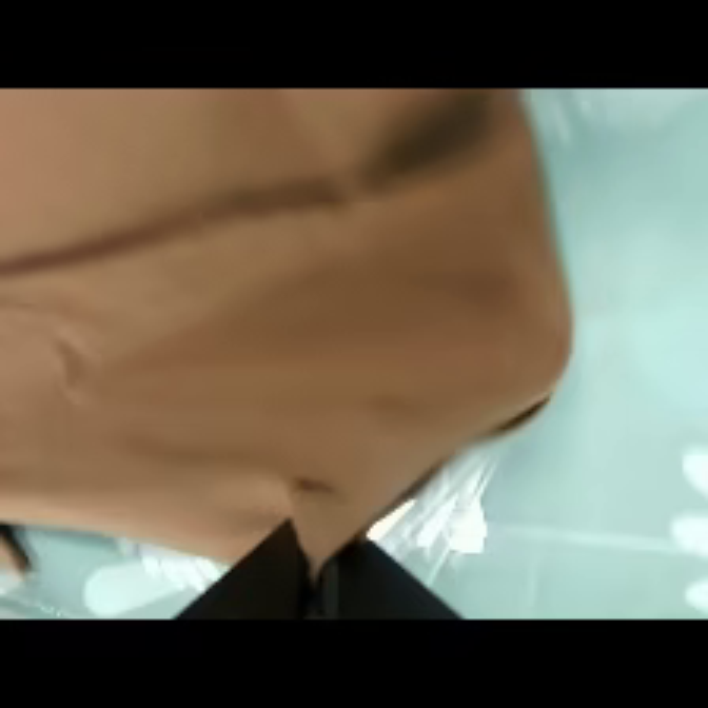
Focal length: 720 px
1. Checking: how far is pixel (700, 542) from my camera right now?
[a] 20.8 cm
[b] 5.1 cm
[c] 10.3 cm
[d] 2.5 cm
a
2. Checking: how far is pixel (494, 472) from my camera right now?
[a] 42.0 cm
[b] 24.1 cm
b
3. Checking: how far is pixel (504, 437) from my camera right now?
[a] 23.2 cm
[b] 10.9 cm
a
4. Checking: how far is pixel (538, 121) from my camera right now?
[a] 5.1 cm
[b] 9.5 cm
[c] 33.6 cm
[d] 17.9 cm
d
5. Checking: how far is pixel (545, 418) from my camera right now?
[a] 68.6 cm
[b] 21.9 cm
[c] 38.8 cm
b
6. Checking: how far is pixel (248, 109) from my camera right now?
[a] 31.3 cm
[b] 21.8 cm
b
